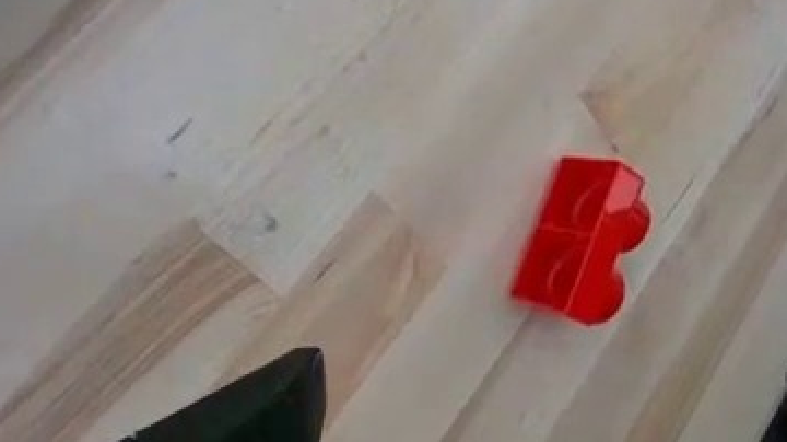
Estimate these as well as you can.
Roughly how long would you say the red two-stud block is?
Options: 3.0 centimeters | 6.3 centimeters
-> 6.3 centimeters
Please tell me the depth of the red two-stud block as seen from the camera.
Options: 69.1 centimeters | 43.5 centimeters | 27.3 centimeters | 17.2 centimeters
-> 27.3 centimeters
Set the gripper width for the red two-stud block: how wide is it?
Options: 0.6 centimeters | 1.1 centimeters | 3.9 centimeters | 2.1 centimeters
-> 3.9 centimeters
